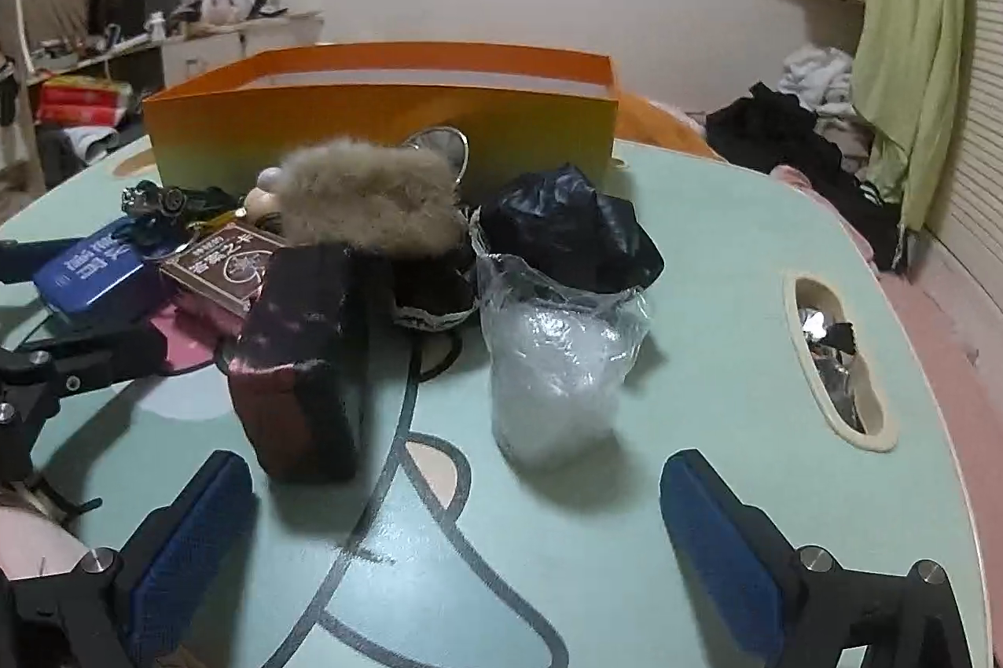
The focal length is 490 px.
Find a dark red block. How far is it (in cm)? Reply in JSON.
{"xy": [299, 364], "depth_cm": 9.6}
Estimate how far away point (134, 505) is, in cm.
10.6
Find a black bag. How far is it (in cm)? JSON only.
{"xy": [567, 230], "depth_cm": 13.7}
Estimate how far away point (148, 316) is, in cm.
17.0
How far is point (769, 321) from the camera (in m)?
0.169
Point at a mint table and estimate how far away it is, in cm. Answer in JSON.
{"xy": [614, 568], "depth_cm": 9.7}
